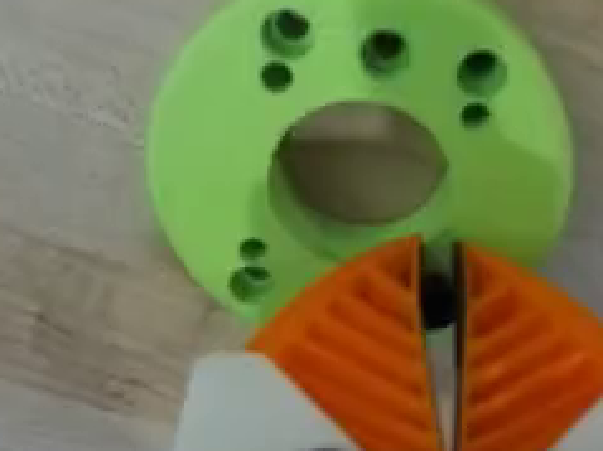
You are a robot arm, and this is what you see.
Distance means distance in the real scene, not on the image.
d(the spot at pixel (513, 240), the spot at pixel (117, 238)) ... 94mm
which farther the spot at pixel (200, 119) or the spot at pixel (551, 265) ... the spot at pixel (551, 265)
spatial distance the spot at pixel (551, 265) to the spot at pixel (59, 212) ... 117mm
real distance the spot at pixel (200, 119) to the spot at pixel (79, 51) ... 36mm
